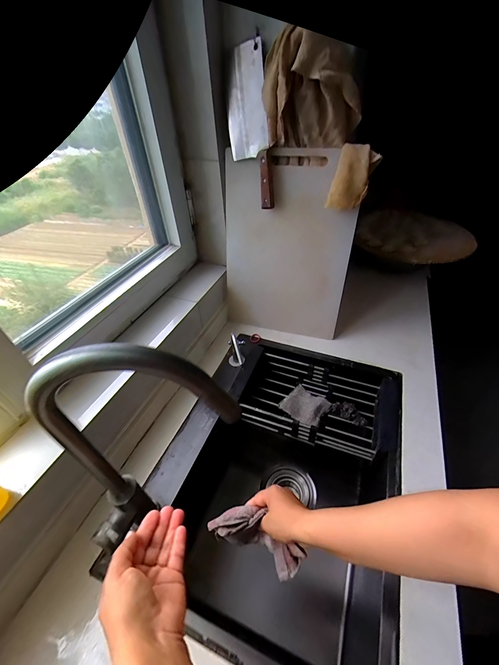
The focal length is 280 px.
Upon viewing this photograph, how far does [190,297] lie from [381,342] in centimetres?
56.1

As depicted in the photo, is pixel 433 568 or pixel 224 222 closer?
pixel 433 568

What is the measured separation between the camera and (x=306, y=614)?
2.365 ft

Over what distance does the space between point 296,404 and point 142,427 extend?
38.4 cm

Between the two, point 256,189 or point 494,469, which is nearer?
point 256,189

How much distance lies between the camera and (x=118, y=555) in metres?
0.300

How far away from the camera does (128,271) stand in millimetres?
751

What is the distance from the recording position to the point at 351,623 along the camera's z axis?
566 mm

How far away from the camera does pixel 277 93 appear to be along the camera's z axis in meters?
0.548

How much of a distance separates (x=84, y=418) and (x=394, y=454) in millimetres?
654

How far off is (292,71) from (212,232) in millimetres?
397

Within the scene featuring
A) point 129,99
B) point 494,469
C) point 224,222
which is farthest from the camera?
point 494,469

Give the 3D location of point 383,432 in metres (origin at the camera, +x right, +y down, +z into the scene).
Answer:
(0.291, 0.216, 0.617)

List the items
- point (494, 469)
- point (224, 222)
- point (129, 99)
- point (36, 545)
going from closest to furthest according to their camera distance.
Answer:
point (36, 545) < point (129, 99) < point (224, 222) < point (494, 469)

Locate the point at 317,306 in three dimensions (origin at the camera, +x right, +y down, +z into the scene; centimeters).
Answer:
(18.9, -7.1, 79.6)

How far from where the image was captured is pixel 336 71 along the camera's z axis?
0.475m

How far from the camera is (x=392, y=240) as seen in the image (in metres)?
1.040

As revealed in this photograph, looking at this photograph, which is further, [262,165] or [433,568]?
[262,165]

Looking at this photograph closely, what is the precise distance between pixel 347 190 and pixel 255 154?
218 mm

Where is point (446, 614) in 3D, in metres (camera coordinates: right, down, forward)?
(0.275, 0.394, 0.398)

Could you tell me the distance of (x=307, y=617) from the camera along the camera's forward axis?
2.348 ft

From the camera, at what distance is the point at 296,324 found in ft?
2.795

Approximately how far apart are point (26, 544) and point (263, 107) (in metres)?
0.945
